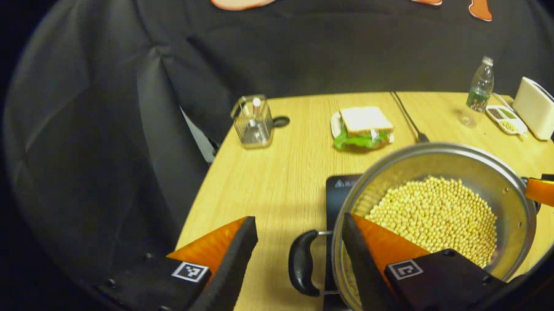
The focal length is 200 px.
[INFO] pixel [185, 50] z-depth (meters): 0.572
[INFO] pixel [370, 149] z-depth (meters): 0.394
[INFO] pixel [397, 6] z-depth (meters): 0.315
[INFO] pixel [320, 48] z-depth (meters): 0.503
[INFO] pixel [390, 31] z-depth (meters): 0.392
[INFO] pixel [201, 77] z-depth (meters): 0.657
